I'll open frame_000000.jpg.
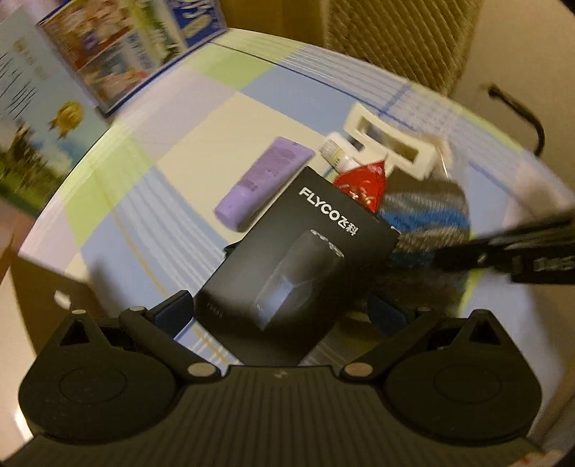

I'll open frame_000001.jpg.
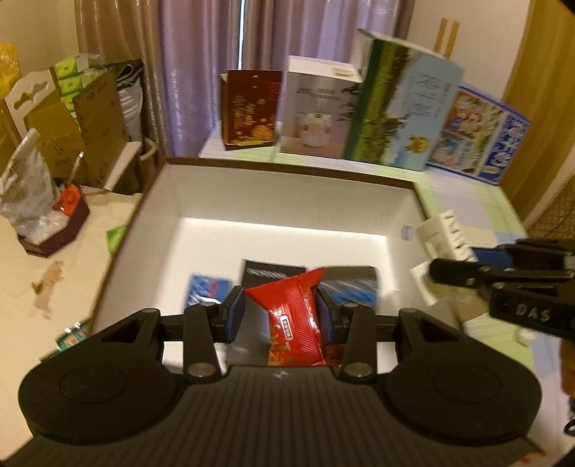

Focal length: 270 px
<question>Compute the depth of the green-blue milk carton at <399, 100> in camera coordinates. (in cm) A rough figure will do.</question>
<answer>43 cm</answer>
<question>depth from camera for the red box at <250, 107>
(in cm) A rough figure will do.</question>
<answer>47 cm</answer>
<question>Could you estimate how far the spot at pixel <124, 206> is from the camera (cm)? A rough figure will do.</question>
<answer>76 cm</answer>
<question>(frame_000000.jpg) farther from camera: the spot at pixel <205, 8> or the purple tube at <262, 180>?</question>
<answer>The spot at pixel <205, 8></answer>
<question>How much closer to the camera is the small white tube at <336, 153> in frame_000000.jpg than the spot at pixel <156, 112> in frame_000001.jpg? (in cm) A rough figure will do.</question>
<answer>108 cm</answer>
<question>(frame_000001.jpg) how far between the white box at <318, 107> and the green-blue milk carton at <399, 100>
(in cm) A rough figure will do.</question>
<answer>16 cm</answer>
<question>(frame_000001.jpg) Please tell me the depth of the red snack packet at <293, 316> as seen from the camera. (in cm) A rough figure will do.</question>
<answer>13 cm</answer>
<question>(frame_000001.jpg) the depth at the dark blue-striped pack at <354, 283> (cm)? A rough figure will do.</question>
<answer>30 cm</answer>
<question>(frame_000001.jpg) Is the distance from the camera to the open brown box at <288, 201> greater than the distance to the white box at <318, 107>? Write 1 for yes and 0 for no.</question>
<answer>0</answer>
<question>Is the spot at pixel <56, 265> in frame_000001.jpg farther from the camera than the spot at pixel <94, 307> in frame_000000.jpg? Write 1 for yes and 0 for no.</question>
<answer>1</answer>
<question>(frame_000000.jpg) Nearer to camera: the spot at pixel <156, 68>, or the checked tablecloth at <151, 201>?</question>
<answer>The checked tablecloth at <151, 201></answer>
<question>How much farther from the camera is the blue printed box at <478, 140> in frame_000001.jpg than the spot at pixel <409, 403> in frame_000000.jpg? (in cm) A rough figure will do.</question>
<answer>45 cm</answer>
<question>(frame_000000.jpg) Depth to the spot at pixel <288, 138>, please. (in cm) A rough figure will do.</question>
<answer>28 cm</answer>
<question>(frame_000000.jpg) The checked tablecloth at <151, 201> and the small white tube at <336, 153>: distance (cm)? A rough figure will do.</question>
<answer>21 cm</answer>
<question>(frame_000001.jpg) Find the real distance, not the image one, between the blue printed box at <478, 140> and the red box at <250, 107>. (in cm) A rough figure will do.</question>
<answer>54 cm</answer>
